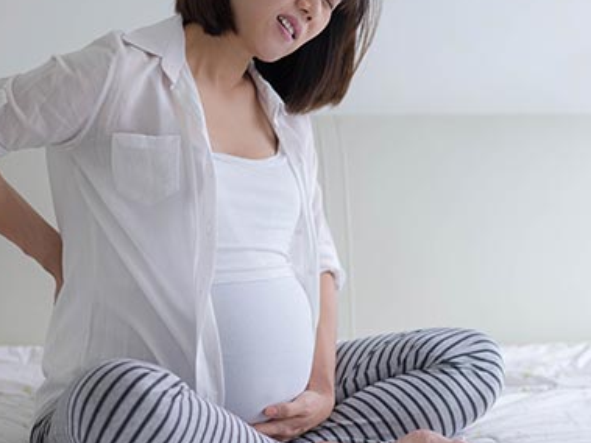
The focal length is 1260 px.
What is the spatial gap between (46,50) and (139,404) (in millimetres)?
1071

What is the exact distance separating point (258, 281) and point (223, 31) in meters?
0.29

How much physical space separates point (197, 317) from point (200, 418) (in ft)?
0.57

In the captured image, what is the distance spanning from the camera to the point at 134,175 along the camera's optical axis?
1295 mm

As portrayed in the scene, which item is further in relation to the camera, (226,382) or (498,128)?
(498,128)

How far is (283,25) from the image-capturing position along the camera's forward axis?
1357 millimetres

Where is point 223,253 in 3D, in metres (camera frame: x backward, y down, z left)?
(-1.33, 0.03, 0.08)

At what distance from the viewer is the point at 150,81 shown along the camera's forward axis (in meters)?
1.33

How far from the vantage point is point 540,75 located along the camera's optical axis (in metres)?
2.23

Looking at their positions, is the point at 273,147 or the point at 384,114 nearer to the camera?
the point at 273,147

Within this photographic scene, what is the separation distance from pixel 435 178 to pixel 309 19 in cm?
71

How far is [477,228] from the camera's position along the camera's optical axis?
204cm

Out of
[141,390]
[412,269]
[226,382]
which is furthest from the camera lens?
[412,269]

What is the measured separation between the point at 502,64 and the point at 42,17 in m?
0.80

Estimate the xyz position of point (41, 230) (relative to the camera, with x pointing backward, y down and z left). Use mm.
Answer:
(-1392, 10, 282)

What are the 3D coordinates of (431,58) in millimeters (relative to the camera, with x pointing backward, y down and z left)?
(-2180, -282, -235)

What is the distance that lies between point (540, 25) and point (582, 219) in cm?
38

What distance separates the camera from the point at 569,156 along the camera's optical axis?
207cm

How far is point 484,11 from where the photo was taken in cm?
220

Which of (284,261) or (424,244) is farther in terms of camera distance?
(424,244)

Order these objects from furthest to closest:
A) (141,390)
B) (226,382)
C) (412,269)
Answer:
1. (412,269)
2. (226,382)
3. (141,390)

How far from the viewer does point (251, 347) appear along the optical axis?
131 centimetres

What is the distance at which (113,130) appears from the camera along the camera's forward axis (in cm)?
131
